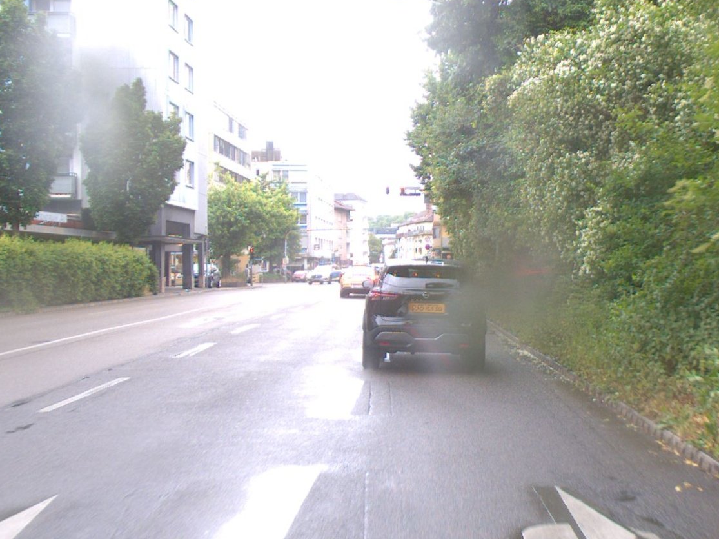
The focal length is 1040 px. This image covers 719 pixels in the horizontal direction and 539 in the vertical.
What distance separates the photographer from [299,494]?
7.10m

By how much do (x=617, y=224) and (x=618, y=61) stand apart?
2936mm

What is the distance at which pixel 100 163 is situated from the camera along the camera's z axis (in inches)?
2047

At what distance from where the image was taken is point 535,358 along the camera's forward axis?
57.4 ft

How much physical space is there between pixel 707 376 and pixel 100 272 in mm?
37605

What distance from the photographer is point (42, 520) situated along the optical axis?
6501 mm

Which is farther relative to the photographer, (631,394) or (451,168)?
(451,168)

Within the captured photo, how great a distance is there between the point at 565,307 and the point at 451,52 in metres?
5.95

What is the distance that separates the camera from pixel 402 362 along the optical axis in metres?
14.4

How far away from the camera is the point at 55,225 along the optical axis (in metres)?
54.0

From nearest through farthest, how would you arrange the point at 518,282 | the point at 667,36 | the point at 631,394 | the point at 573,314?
1. the point at 631,394
2. the point at 667,36
3. the point at 573,314
4. the point at 518,282

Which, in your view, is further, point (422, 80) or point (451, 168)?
point (422, 80)

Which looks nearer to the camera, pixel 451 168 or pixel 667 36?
pixel 667 36

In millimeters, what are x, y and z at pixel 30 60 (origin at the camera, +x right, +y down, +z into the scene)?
(-12154, -7413, 39987)

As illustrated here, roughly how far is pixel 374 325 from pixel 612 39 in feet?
17.5

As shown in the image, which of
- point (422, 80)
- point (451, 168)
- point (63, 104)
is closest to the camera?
point (451, 168)

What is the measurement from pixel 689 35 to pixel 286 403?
24.1 ft

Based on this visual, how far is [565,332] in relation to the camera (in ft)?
53.4

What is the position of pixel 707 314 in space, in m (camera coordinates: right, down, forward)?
(3.63, 0.45, 10.59)

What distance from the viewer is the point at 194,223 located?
65.5 m

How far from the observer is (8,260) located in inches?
1399

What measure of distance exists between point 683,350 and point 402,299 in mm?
4640

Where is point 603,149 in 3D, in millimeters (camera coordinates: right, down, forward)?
(3667, -1722, 15359)
